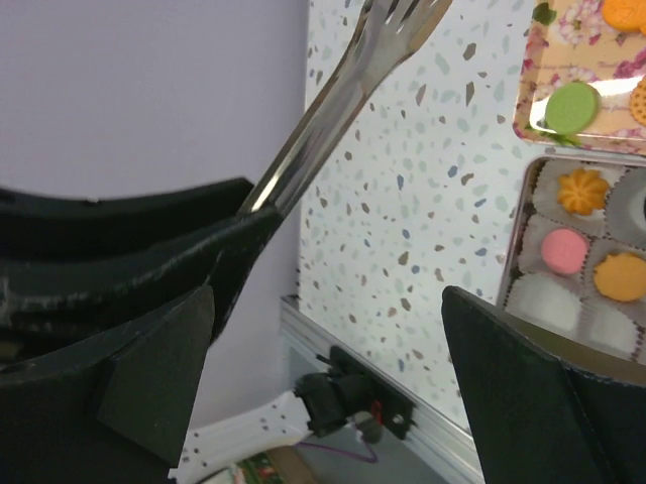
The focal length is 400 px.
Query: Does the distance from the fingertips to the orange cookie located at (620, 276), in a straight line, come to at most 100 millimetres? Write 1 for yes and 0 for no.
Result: 0
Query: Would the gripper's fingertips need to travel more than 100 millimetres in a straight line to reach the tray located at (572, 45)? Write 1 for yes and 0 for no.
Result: 1
